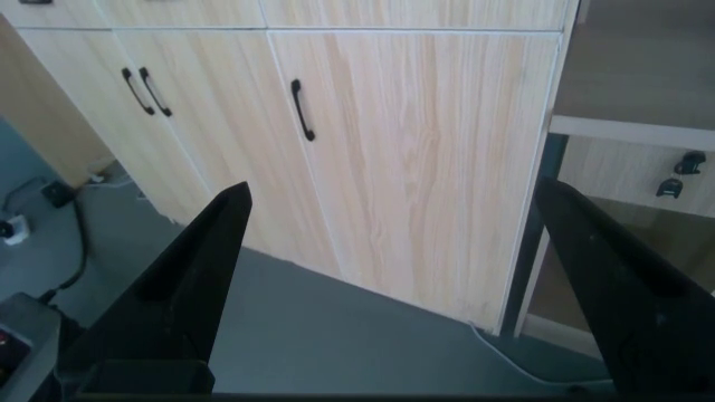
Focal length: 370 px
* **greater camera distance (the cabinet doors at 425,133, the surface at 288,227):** surface at 288,227
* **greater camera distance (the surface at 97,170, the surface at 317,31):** surface at 97,170
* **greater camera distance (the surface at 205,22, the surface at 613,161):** surface at 205,22
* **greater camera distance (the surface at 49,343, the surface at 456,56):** surface at 49,343
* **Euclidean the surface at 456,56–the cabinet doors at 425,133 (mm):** 132
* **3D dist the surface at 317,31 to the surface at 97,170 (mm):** 1505
